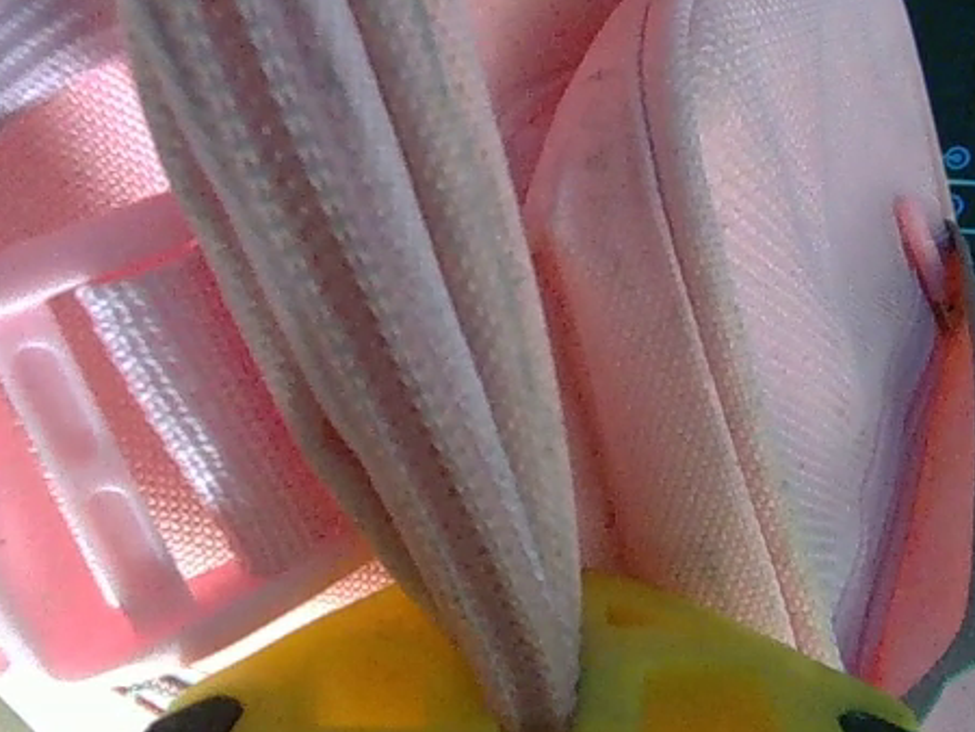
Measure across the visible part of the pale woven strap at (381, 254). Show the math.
Real span ~ 2.2 cm
Edge pixels: (231, 309), (514, 207)
Span in pixels = sqrt((514 - 231)**2 + (309 - 207)**2) = 301 px
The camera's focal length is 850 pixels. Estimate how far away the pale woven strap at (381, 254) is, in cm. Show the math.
Distance from the camera = focal length * real span / span in pixels = 850 * 2.2 / 301 = 6.2 cm
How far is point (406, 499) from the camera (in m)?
0.06
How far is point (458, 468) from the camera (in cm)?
6.1
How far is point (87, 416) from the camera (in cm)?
7.7
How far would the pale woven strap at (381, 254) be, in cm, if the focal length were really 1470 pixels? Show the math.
Distance from the camera = focal length * real span / span in pixels = 1470 * 2.2 / 301 = 10.7 cm
